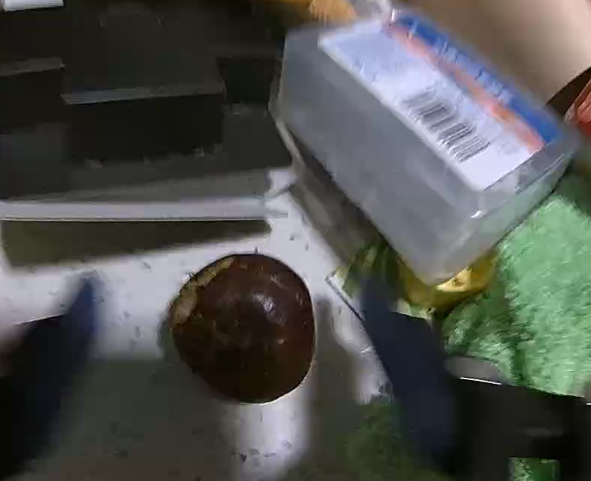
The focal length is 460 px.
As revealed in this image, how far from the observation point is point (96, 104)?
11.0cm

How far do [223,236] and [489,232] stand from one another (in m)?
0.085

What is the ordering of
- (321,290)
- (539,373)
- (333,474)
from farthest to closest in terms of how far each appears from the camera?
(321,290)
(333,474)
(539,373)

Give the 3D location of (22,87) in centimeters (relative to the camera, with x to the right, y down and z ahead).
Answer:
(-7.6, -4.1, 10.6)

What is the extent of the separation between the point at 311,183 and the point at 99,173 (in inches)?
3.10

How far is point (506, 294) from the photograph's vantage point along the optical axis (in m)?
0.111

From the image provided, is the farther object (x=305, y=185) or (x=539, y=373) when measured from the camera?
(x=305, y=185)

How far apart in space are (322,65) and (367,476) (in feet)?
0.386

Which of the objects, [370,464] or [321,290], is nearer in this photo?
[370,464]

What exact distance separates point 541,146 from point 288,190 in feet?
0.292

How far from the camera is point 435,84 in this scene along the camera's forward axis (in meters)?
0.125

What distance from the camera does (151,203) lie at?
123 millimetres

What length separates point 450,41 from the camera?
13.8cm

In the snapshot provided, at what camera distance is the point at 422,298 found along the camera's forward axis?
13.7 cm

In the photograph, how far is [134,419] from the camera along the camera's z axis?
122 millimetres

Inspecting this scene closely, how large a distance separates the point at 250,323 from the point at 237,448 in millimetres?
43

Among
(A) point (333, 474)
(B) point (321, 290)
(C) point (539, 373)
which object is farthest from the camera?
(B) point (321, 290)

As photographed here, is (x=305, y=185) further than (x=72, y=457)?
Yes

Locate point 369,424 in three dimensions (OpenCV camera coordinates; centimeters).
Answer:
(2.2, 5.1, 12.1)

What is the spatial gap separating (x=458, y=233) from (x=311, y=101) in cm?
6.0

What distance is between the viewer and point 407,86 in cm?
12.3

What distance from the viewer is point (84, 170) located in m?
0.114

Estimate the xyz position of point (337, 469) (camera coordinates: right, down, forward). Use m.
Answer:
(0.014, 0.067, 0.123)
